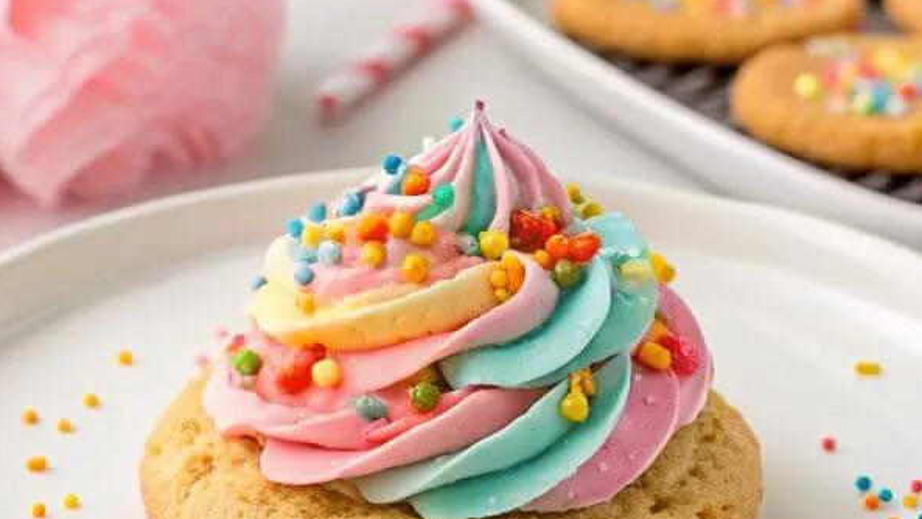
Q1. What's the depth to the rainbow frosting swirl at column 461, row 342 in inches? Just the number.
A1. 15.6

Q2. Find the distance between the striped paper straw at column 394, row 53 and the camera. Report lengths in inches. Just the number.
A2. 22.6

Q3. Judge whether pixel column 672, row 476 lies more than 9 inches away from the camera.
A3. yes

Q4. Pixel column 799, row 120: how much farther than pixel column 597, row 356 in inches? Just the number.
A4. 4.6

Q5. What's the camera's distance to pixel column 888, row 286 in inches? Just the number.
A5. 18.1

